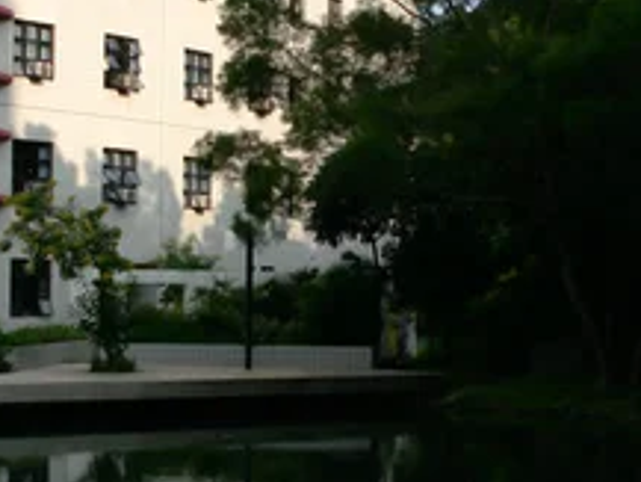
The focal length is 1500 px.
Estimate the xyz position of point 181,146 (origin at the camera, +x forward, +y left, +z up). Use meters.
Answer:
(44.12, 4.10, 2.79)

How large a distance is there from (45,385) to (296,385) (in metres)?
5.30

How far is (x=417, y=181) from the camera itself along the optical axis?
27.1 metres

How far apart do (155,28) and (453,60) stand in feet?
59.4

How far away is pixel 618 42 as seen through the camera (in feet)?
77.6

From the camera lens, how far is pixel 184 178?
44209 mm

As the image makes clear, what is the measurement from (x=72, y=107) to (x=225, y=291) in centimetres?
796

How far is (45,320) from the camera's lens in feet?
129

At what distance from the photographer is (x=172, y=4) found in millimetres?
43830

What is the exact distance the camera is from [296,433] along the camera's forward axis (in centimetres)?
2393

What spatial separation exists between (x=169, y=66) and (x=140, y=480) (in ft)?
91.1

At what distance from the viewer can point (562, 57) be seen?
24.0 m

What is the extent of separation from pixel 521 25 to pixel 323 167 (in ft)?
15.2

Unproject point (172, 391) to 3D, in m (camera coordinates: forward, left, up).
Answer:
(25.05, 2.48, -2.53)

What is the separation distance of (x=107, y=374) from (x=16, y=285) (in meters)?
12.6

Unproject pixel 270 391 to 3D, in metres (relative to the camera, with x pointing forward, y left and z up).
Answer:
(26.59, 0.90, -2.67)

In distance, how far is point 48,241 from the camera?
96.3 feet

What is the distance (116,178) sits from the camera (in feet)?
138
